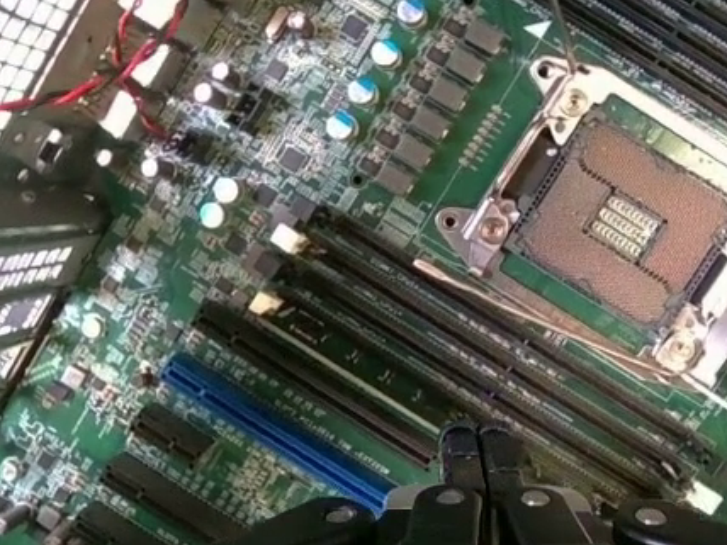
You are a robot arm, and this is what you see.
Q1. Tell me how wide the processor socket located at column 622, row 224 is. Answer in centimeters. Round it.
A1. roughly 6 centimeters

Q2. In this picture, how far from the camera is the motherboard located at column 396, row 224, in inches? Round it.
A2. roughly 8 inches

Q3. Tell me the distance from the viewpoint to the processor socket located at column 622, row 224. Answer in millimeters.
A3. roughly 211 millimeters

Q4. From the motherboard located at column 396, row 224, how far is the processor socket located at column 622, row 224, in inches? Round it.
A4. roughly 3 inches

